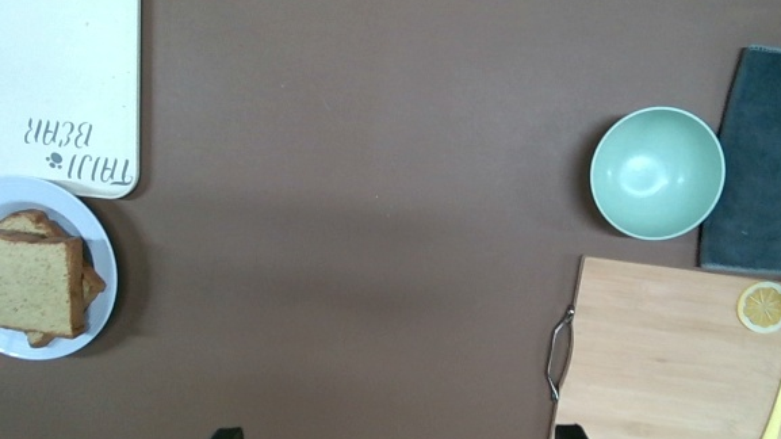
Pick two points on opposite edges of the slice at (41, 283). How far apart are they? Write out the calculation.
Actual span ~ 10.4 cm
Edge pixels: (41, 239), (41, 331)
Span in the image = 331 - 239 = 92 px
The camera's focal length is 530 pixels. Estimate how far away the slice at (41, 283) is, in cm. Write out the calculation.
Depth = focal length * actual span / span in the image = 530 * 10.4 / 92 = 59.9 cm
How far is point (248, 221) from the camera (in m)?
0.61
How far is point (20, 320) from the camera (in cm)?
57.7
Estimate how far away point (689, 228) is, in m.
0.53
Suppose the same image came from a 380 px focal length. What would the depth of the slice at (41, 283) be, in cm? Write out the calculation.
Depth = focal length * actual span / span in the image = 380 * 10.4 / 92 = 43.0 cm
